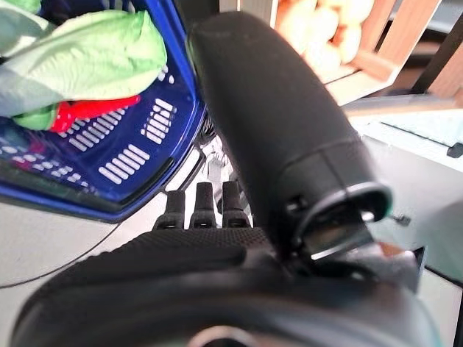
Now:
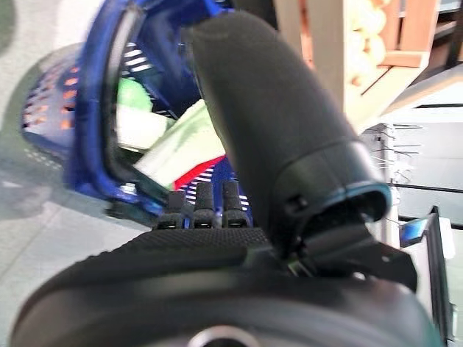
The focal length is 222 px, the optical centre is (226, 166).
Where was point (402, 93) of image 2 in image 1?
[354, 104]
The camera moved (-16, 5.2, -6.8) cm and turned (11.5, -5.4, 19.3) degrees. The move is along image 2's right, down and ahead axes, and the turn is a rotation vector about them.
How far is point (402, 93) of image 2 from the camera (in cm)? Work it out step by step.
Match in image 1: (354, 104)
Lens distortion: small
With the camera's turn undone = (354, 104) rotated by (-11.5, 5.4, -19.3) degrees = (354, 105)
Disparity in x = 354 - 402 = -48 px
Pixels from centre = 354 - 226 = 128 px
Depth = (focal length × move right - pixels from centre × move ahead) / disparity = (222 × (-16) - 128 × (-6.8)) / (-48) = (-3552 - (-870.4)) / (-48) = -2681.6 / (-48) = 55.9 cm
